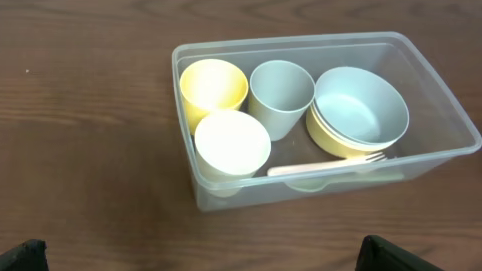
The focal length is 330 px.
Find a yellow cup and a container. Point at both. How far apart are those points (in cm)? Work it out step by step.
Yellow cup: at (215, 89), depth ≈ 40.9 cm
Container: at (441, 137), depth ≈ 37.9 cm
Gap in the image plane ≈ 27.2 cm
Depth gap = 40.9 − 37.9 = 3.0 cm
Straight-line distance = √(gap in the image plane² + depth gap²) = √(27.2² + 3.0²) = 27.4 cm
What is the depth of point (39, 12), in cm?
53.9
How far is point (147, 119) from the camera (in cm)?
44.2
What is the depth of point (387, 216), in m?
0.39
